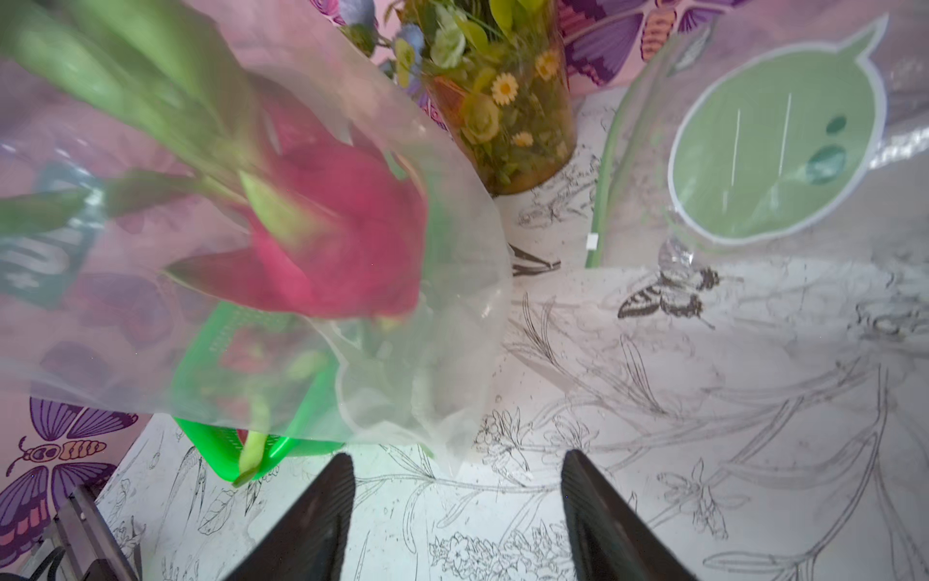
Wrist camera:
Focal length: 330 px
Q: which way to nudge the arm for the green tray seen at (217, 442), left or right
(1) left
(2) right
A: 1
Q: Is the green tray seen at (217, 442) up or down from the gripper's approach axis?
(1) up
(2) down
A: 2
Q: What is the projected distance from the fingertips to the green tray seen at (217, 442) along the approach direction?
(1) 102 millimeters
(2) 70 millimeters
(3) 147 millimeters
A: 3
